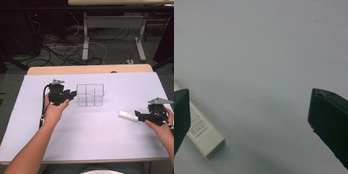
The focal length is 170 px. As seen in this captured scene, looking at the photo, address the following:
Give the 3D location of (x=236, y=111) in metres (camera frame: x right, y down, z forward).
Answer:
(-0.023, 0.023, 0.157)

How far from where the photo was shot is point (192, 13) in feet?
0.746

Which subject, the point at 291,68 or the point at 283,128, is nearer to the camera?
the point at 283,128

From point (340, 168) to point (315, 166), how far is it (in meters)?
0.019

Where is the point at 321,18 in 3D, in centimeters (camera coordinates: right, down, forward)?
(8.2, -9.4, 24.8)

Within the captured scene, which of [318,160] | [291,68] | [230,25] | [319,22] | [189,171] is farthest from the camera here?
[319,22]

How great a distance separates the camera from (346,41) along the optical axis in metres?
0.226

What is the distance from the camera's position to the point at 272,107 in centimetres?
16.4

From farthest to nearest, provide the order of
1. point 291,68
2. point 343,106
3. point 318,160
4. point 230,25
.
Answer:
point 230,25 > point 291,68 > point 318,160 > point 343,106

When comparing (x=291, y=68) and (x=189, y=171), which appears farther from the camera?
(x=291, y=68)

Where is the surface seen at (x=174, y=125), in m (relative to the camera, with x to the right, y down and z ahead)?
(-0.039, 0.017, 0.071)

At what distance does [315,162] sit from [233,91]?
0.093m

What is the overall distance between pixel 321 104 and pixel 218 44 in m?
0.150

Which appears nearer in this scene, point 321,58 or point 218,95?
point 218,95

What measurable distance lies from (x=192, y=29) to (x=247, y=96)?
0.121 meters

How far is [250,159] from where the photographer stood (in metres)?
0.136

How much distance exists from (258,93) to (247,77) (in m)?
0.022

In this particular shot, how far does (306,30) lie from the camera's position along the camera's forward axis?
0.754 feet

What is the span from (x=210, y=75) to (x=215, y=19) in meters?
0.094

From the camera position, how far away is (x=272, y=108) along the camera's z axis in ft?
0.537

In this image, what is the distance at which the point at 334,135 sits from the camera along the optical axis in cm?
8.3

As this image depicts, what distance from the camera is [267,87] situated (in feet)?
0.576

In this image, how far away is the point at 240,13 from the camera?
0.237 meters
